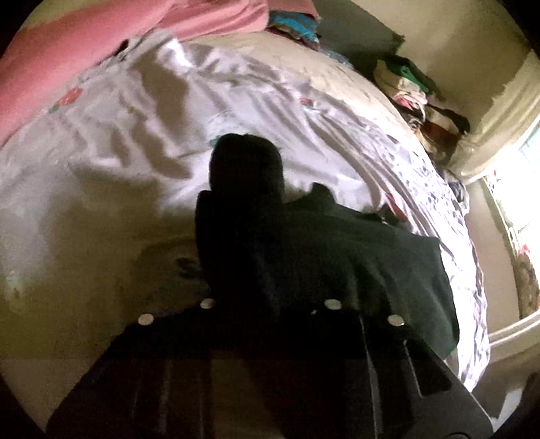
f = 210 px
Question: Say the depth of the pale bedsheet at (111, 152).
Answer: 15.5cm

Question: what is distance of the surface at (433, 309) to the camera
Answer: 19.4cm

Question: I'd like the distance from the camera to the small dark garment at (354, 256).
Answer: 18.2cm

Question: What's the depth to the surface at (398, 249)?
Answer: 22.8cm

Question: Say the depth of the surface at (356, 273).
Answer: 17.3cm

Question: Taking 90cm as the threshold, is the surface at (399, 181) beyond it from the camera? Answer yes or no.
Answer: no

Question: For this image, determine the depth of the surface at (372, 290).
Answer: 16.8cm

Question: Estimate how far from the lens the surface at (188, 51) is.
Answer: 32.6cm

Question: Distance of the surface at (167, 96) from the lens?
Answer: 21.4cm

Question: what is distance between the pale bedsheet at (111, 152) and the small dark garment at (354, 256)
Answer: 25.9cm

